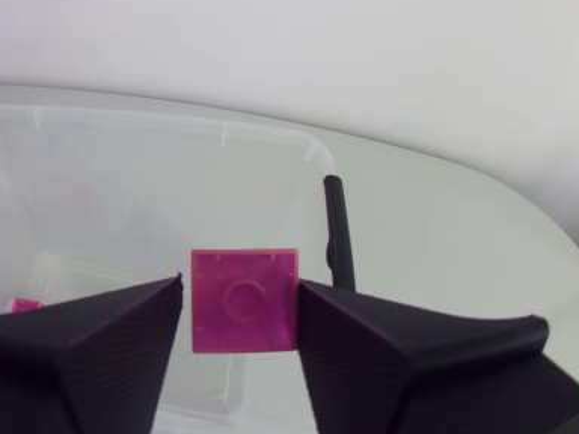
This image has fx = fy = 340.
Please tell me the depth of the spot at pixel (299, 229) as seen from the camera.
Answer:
Maybe 0.239 m.
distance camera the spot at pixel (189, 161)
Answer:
I'd estimate 0.230 m.
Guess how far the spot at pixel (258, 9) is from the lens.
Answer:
Maybe 0.393 m.
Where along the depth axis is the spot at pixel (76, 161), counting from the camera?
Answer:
0.222 m.
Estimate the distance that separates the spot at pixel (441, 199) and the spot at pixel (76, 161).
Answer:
Estimated: 0.480 m.
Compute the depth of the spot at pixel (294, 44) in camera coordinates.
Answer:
Around 0.433 m.
